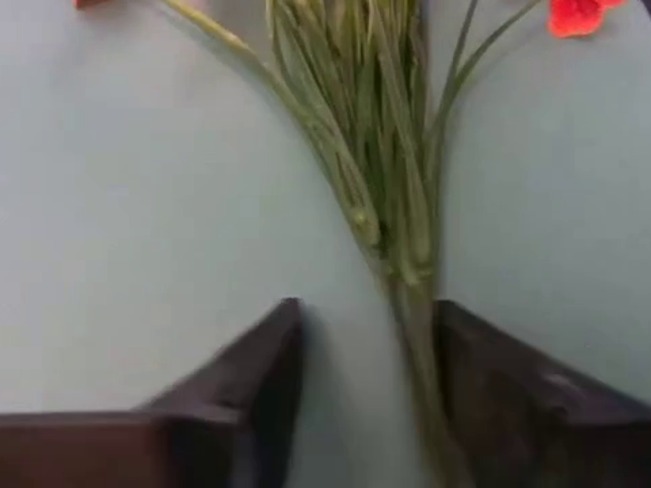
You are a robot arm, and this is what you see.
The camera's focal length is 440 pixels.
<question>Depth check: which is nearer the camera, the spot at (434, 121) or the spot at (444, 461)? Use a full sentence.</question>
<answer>In the comparison between the spot at (434, 121) and the spot at (444, 461), the closer to the camera is the spot at (444, 461).</answer>
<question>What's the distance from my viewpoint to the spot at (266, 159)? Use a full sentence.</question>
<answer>Relative to the camera, the spot at (266, 159) sits at a depth of 10.8 cm.</answer>
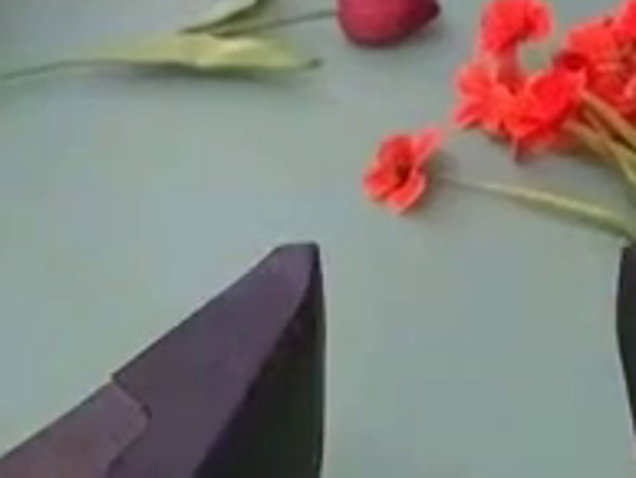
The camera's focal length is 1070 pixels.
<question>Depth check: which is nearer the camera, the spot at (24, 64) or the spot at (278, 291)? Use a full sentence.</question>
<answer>In the comparison between the spot at (24, 64) and the spot at (278, 291), the closer to the camera is the spot at (278, 291).</answer>
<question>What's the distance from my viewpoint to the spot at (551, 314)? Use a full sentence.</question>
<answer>Relative to the camera, the spot at (551, 314) sits at a depth of 34.7 cm.</answer>
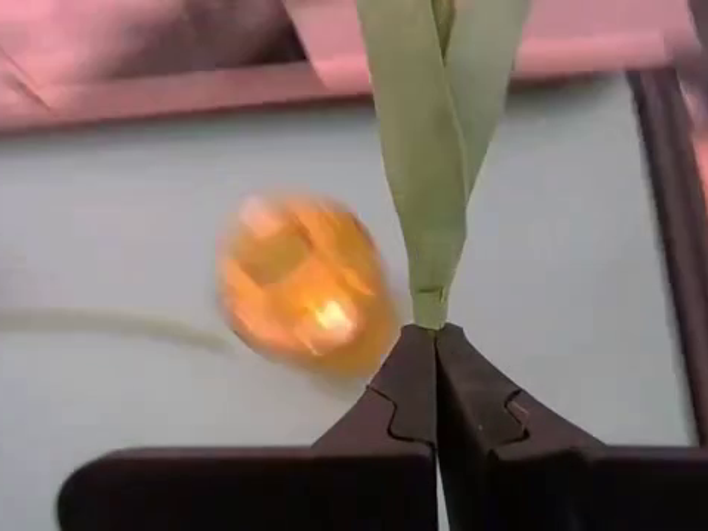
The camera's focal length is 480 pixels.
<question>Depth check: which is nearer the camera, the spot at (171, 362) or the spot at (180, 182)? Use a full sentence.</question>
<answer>In the comparison between the spot at (171, 362) and the spot at (180, 182), the closer to the camera is the spot at (171, 362).</answer>
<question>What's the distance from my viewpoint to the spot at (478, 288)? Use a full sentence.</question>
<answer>Relative to the camera, the spot at (478, 288) sits at a depth of 26.7 cm.</answer>
